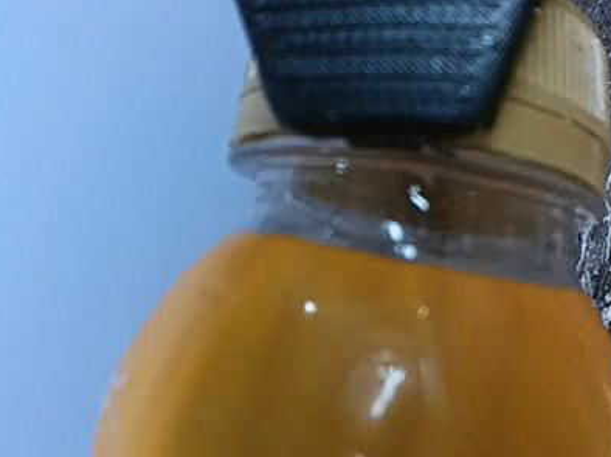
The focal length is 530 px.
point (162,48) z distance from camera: 577 millimetres
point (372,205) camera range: 62 millimetres
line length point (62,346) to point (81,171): 188 millimetres
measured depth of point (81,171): 531 millimetres
